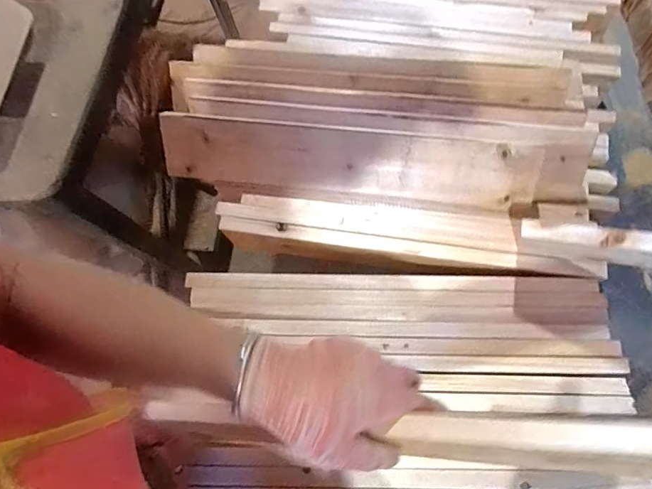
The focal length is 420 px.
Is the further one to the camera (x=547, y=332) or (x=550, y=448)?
(x=547, y=332)

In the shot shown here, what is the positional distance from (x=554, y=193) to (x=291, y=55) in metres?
0.384

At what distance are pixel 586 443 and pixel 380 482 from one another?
10.00 inches

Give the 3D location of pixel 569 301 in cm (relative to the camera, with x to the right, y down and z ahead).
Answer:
(29.5, 6.9, 48.6)

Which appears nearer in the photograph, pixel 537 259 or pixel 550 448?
pixel 550 448

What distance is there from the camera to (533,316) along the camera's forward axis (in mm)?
485

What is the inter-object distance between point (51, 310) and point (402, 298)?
1.124 feet

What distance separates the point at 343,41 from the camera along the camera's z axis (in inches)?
25.35

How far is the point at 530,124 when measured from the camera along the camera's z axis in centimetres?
49.4

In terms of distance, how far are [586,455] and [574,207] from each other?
0.350 m

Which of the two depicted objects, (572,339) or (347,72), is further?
(347,72)

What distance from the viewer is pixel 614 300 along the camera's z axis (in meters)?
0.555

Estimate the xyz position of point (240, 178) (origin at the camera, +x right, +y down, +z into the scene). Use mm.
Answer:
(-109, -86, 563)

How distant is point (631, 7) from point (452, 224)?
0.560 metres

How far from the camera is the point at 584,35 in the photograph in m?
0.603

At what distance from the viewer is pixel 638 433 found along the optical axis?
241 mm

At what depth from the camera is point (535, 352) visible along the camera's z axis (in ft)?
1.550

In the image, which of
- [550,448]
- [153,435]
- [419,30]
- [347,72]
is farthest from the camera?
[419,30]

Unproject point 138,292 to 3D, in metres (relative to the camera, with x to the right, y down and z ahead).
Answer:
(-0.145, 0.037, 0.345)

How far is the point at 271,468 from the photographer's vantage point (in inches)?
18.17

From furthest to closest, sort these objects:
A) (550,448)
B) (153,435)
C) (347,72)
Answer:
(347,72) → (153,435) → (550,448)

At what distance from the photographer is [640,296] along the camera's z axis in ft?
1.820

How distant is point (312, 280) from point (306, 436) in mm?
240
